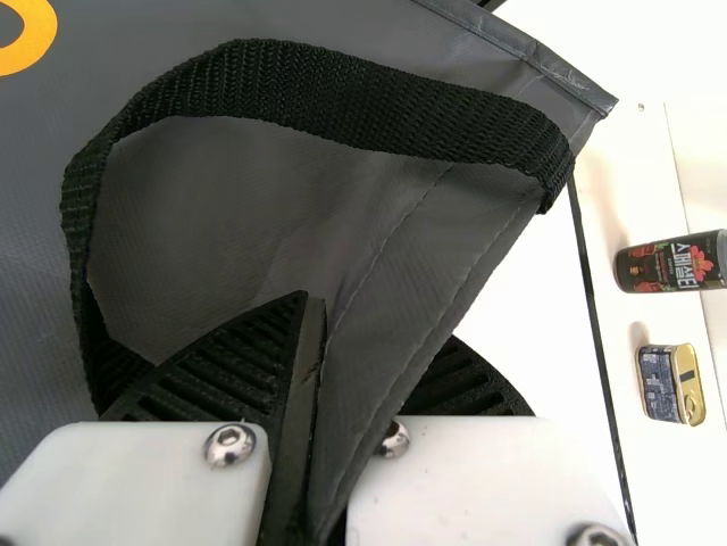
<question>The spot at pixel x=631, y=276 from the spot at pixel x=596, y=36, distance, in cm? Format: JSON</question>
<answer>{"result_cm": 29.1}</answer>
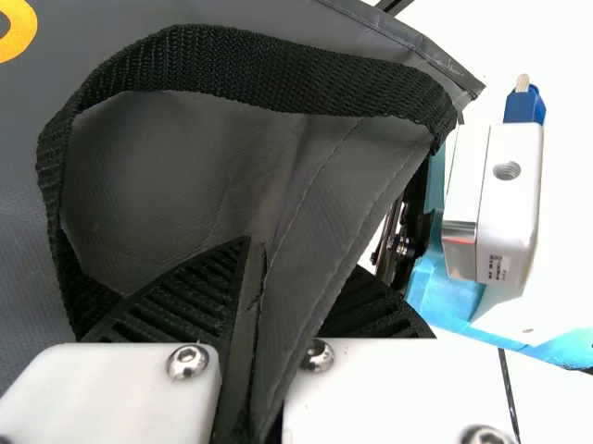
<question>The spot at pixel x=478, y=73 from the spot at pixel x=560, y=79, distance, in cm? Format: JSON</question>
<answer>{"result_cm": 23.1}</answer>
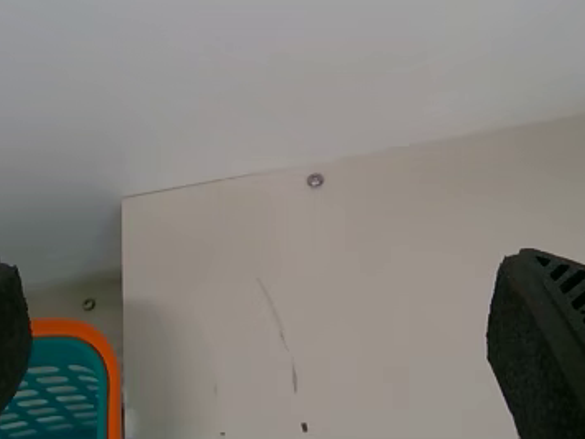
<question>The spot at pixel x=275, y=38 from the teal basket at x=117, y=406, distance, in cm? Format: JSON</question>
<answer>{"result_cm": 26.6}</answer>
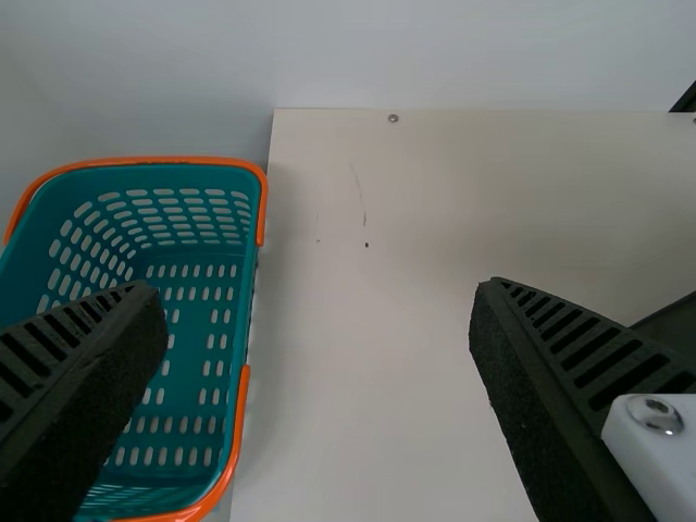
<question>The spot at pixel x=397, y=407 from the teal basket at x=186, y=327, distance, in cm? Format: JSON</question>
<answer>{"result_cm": 33.8}</answer>
